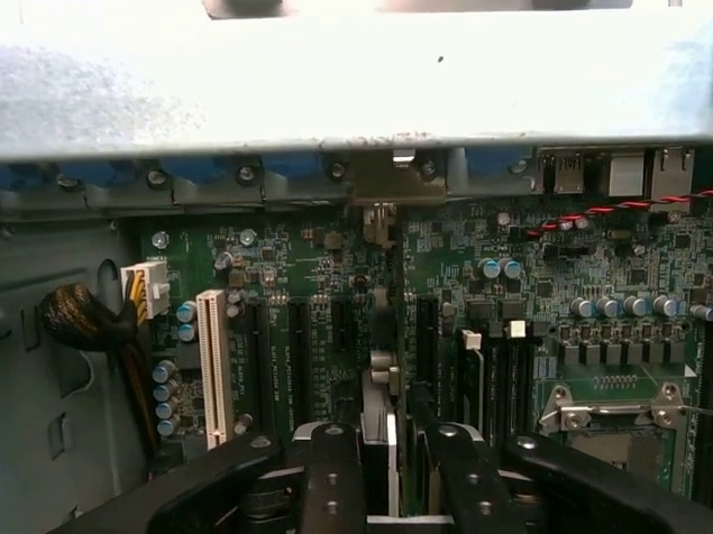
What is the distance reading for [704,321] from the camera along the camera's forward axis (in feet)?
0.717

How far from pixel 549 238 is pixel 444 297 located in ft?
0.189

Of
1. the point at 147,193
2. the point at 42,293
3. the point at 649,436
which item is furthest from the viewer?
the point at 649,436

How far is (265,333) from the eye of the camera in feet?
0.696

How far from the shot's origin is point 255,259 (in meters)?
0.211

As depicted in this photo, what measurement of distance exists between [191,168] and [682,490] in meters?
0.282

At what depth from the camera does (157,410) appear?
0.211m

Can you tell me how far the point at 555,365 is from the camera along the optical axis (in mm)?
219

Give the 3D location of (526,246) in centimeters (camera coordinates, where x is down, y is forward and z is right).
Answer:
(-1.0, 21.2, 8.1)

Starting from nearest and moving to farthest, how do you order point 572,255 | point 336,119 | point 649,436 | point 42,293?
point 336,119
point 42,293
point 572,255
point 649,436

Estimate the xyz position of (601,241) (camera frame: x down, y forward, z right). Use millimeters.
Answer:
(-12, 212, 118)

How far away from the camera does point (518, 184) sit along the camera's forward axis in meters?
0.102

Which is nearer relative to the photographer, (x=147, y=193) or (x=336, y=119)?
(x=336, y=119)

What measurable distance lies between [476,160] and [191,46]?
59 mm

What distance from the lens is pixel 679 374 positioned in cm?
22.0

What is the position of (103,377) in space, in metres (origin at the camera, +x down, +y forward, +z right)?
(0.048, 0.188, -0.109)

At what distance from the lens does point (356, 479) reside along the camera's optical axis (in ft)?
0.276

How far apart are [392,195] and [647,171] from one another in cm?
14.3

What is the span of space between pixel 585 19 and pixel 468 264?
0.524ft

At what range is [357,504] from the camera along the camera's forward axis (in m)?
0.076

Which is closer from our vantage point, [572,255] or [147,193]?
[147,193]

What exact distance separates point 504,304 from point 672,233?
0.089 meters

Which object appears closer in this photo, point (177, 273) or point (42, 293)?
point (42, 293)
